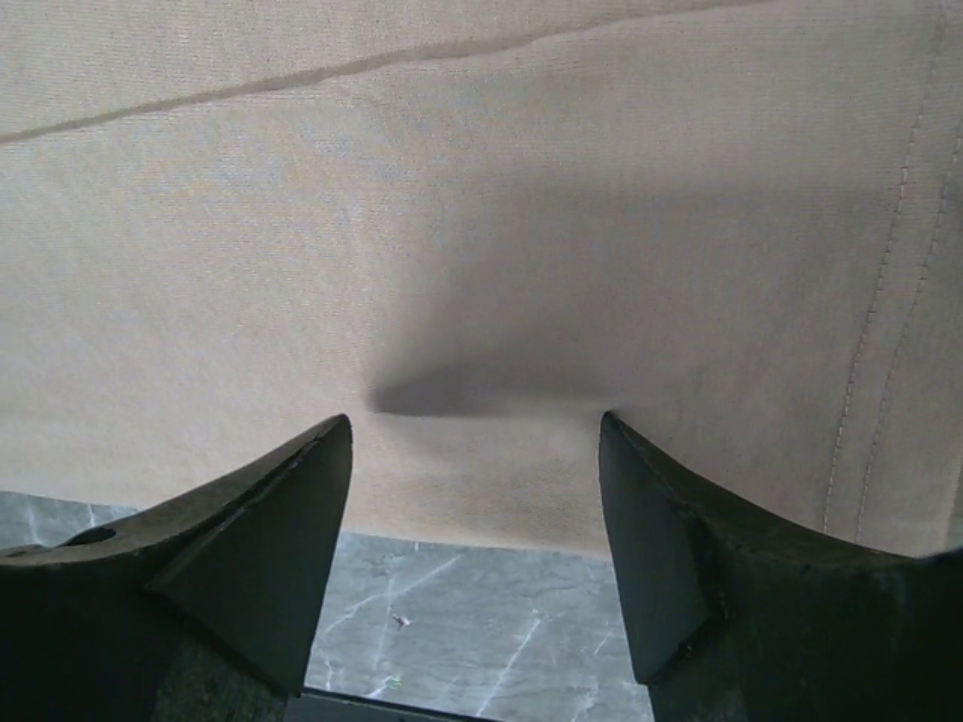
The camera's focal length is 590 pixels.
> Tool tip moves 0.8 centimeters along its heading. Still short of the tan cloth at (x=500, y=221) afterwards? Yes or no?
Yes
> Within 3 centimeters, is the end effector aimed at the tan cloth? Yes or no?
No
